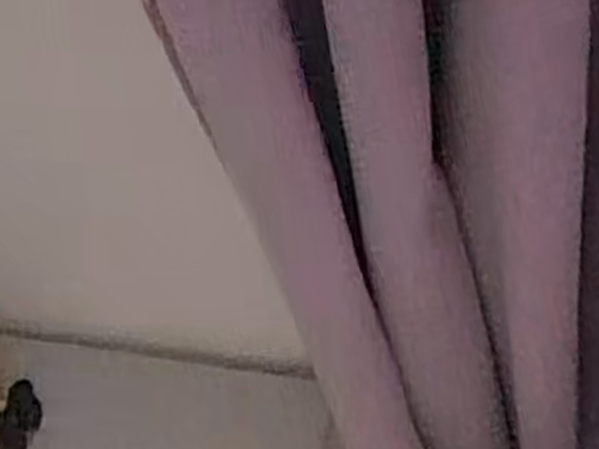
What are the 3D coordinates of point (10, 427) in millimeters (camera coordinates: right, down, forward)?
(-192, 134, 667)

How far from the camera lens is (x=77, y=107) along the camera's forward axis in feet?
2.33

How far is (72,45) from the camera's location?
2.140 ft

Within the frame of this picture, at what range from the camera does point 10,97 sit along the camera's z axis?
2.321ft

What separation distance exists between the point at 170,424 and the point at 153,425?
0.038 feet

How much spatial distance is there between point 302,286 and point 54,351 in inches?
10.33

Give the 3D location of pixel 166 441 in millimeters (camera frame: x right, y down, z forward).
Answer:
(-89, 143, 669)

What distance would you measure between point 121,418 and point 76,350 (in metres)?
0.07

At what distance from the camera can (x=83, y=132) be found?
0.73m

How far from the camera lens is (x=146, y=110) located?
0.70m

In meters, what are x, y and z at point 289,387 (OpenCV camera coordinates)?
(-0.007, 0.110, 0.682)

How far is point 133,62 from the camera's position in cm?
65.8

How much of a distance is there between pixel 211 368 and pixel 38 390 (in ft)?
0.39

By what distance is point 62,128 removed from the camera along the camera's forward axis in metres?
0.73

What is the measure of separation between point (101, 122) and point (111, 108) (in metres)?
0.02

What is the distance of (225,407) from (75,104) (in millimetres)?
239

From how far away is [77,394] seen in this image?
69.1cm

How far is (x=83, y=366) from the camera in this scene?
709mm
